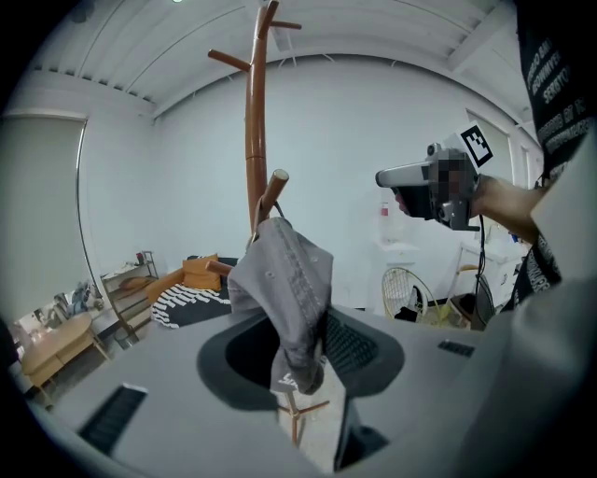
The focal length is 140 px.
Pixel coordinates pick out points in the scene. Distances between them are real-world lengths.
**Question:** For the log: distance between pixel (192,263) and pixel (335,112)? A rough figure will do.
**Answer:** ~213 centimetres

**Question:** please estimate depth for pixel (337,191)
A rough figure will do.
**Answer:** ~114 centimetres

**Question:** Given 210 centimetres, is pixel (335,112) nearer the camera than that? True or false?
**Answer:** True

